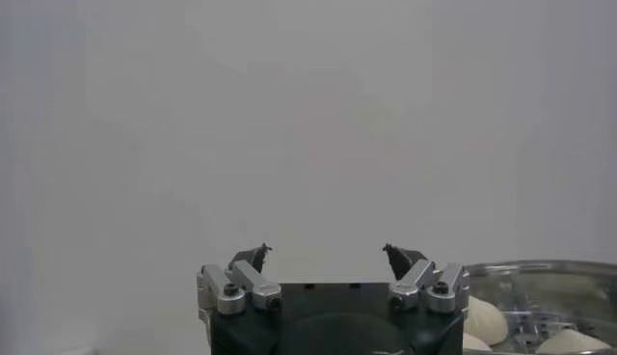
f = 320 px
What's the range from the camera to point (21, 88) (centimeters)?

65.4 centimeters

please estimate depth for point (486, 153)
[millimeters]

656 millimeters

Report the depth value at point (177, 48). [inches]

26.5 inches

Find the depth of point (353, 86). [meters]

0.669 meters

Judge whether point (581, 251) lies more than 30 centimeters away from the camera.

yes

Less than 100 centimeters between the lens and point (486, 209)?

yes

